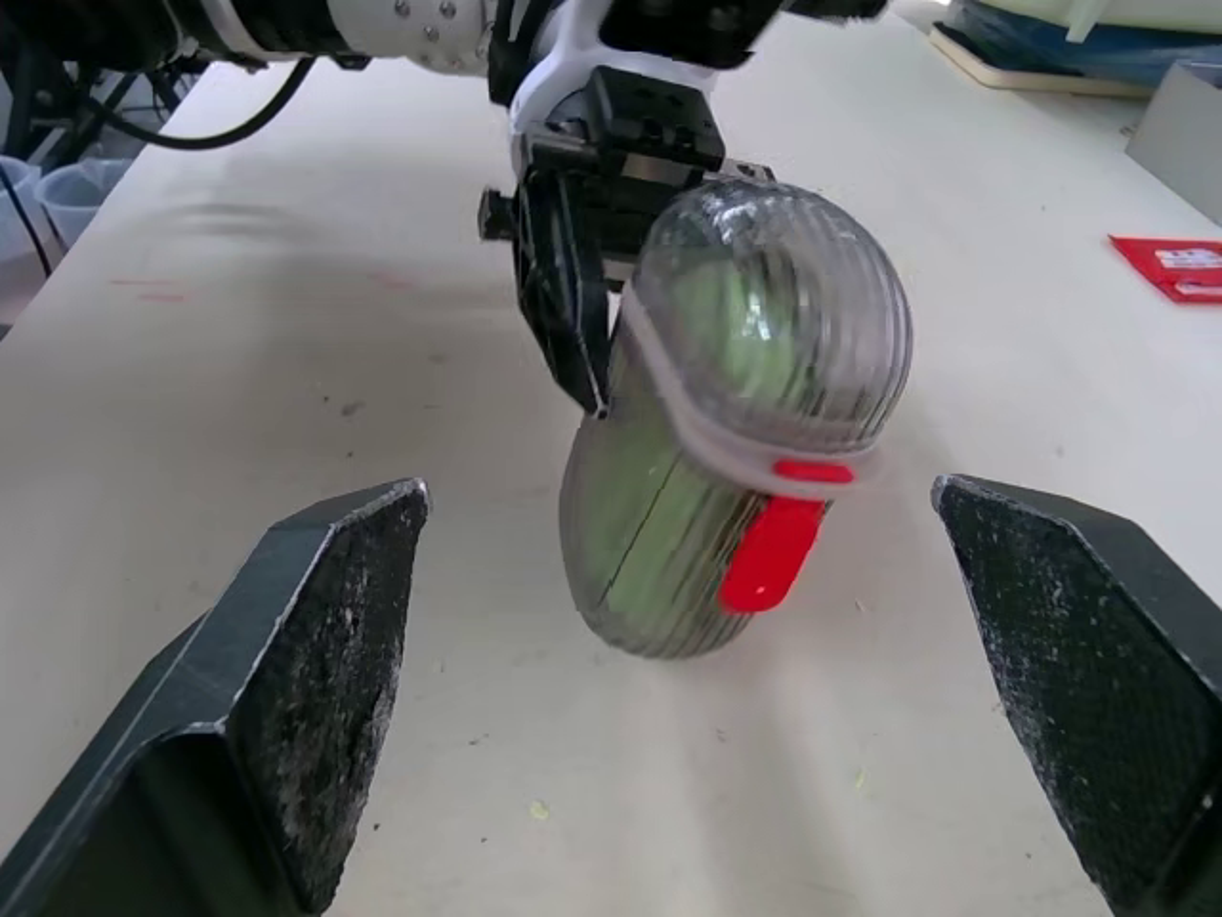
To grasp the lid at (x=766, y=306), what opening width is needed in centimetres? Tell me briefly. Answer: I'd say 5.6cm.
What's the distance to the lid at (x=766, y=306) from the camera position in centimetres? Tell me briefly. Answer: The lid at (x=766, y=306) sits about 13.0cm away.
